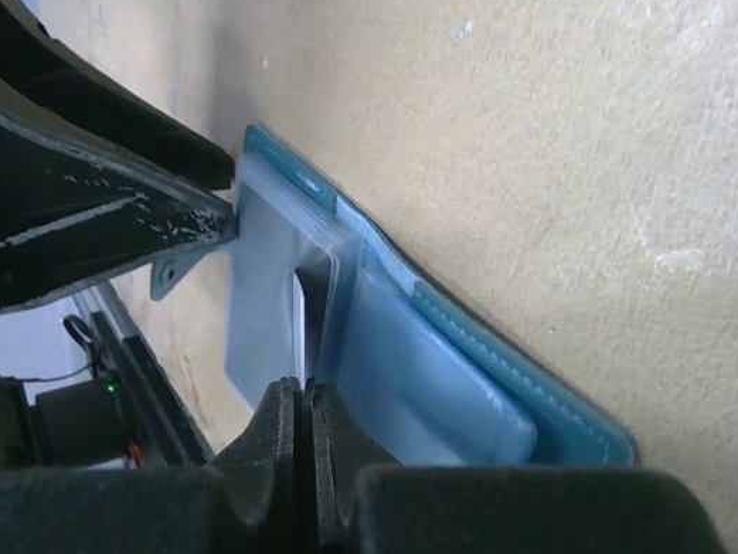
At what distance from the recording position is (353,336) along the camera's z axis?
0.570 feet

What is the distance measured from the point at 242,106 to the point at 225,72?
17 mm

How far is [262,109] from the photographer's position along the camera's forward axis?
0.690 feet

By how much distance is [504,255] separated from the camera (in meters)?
0.14

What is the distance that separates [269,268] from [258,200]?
0.02m

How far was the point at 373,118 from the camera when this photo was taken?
0.16 meters

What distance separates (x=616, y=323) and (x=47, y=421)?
1.335 ft

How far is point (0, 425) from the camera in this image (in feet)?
1.24

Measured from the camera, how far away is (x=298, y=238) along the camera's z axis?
185 millimetres

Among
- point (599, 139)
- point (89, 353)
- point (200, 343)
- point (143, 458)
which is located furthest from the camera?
point (89, 353)

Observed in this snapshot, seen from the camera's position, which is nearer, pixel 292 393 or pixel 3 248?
pixel 292 393

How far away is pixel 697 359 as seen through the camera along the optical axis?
0.11m

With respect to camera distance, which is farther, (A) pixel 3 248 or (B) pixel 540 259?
(A) pixel 3 248

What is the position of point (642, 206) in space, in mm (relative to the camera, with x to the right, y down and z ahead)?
(46, -12, 108)

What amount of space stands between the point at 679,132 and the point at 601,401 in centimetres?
5.2

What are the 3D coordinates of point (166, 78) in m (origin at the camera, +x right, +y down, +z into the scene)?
(-0.096, -0.094, 0.280)

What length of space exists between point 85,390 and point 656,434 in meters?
0.41

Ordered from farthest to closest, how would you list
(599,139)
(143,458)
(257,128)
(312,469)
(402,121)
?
(143,458)
(257,128)
(402,121)
(599,139)
(312,469)

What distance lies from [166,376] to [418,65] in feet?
1.01

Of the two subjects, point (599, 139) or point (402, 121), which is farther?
point (402, 121)

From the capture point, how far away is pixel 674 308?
0.350ft

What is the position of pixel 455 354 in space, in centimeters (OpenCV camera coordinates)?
(1.9, 1.8, 14.3)

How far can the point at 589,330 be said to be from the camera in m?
0.12
